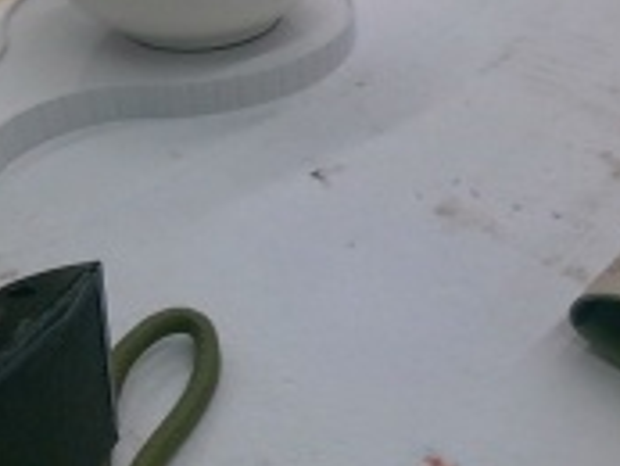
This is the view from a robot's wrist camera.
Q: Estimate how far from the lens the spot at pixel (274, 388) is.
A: 21 cm.
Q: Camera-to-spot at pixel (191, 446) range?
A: 20 cm.
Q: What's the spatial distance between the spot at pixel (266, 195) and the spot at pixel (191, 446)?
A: 11 cm.
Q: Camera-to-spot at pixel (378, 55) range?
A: 38 cm.
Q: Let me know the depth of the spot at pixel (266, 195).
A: 29 cm.
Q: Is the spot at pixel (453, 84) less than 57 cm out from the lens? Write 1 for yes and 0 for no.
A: 1
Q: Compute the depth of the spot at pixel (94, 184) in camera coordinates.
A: 30 cm.
